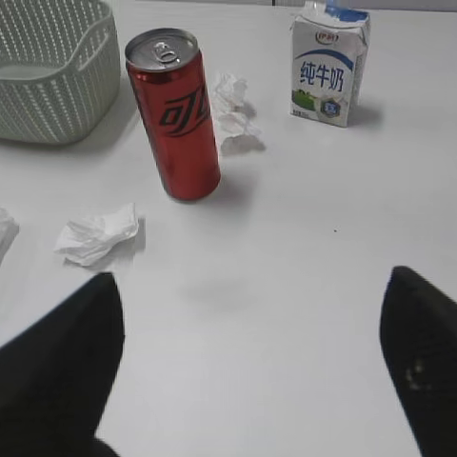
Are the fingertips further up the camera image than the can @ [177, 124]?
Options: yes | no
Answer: no
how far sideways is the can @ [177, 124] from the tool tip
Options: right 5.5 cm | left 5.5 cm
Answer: left 5.5 cm
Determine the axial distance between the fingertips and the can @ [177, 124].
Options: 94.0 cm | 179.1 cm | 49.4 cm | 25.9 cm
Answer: 25.9 cm
